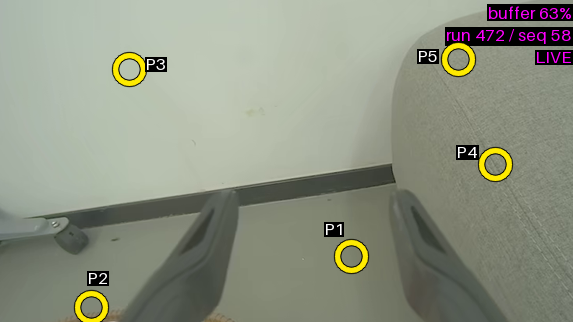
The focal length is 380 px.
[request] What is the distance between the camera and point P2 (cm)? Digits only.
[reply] 65
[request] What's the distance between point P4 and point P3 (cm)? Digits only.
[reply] 55
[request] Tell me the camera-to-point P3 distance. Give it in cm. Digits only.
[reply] 62
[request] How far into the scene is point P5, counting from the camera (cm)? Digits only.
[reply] 38
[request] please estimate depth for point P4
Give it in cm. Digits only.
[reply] 26
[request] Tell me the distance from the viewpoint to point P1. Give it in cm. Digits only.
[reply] 61
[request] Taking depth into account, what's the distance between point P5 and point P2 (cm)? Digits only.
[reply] 67
